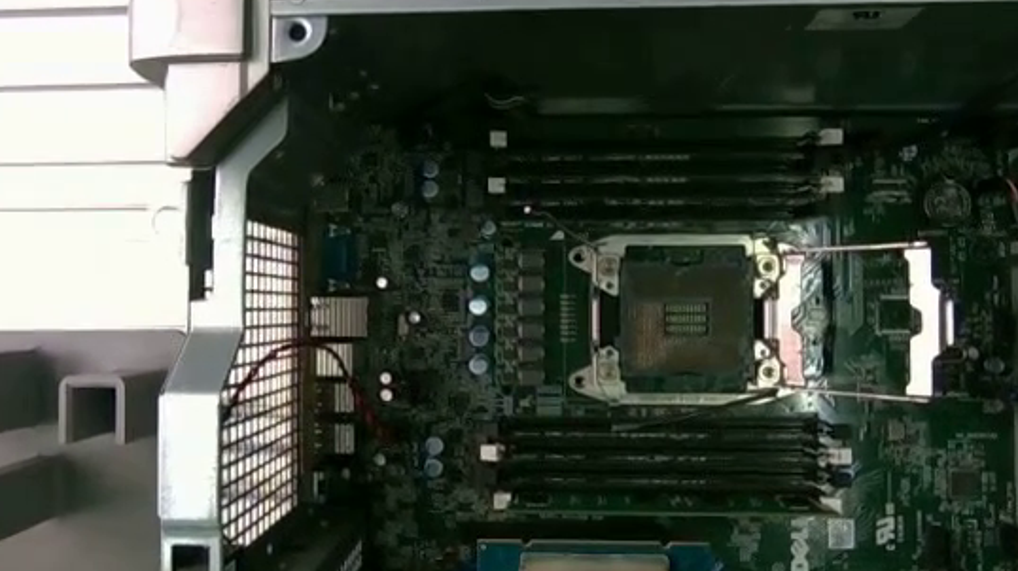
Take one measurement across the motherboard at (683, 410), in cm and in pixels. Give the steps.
Real size ≈ 30.3 cm
Opposite edges: (317, 396), (1011, 423)
Apparent size = √((1011 - 317)² + (423 - 396)²) = 695 px
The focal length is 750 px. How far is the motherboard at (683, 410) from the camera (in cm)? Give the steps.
Depth = focal length × real size / apparent size = 750 × 30.3 / 695 = 32.7 cm
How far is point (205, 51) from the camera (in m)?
0.197
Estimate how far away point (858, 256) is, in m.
0.330
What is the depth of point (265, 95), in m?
0.206
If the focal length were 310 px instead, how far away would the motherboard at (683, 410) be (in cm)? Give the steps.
Depth = focal length × real size / apparent size = 310 × 30.3 / 695 = 13.5 cm
